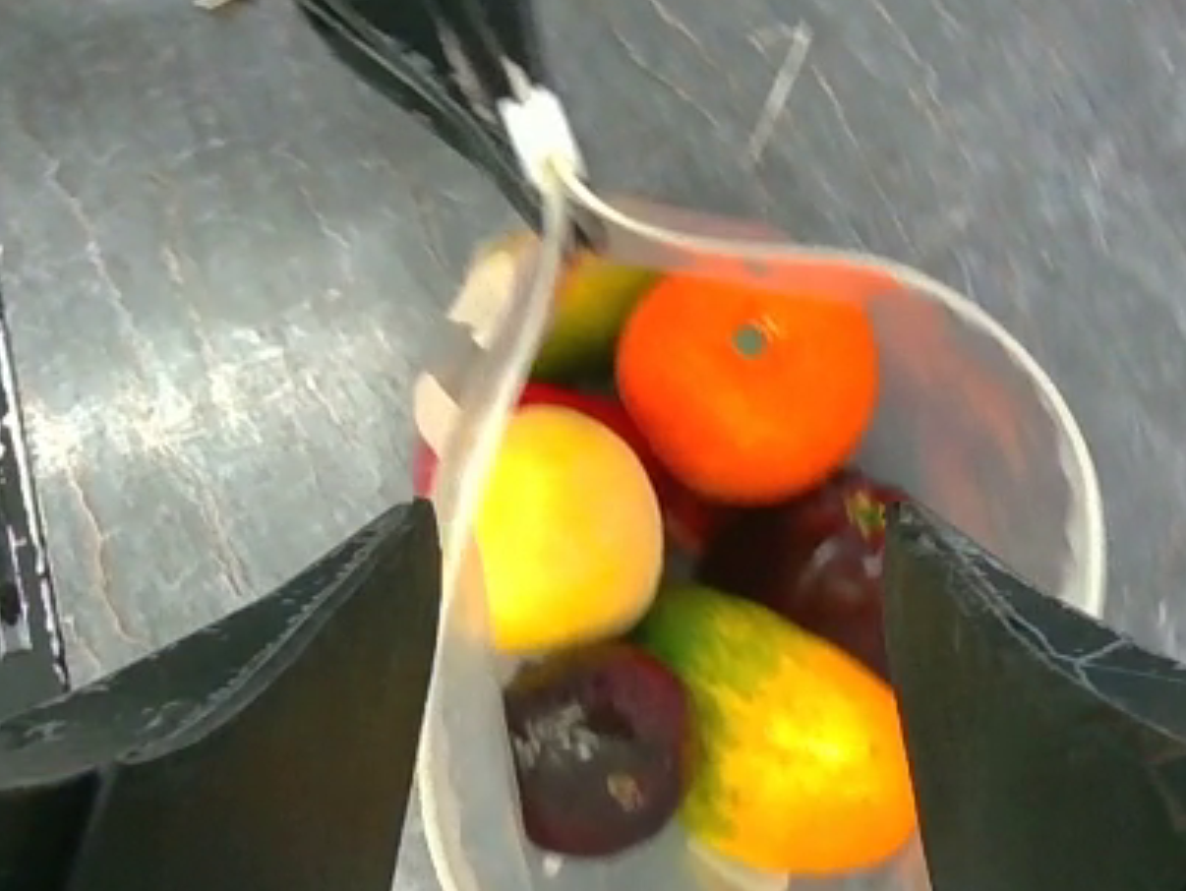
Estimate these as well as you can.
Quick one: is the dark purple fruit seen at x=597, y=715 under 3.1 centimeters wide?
no
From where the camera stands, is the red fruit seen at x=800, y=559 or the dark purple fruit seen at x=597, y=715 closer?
the dark purple fruit
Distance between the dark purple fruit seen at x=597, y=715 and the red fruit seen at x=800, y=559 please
114 millimeters
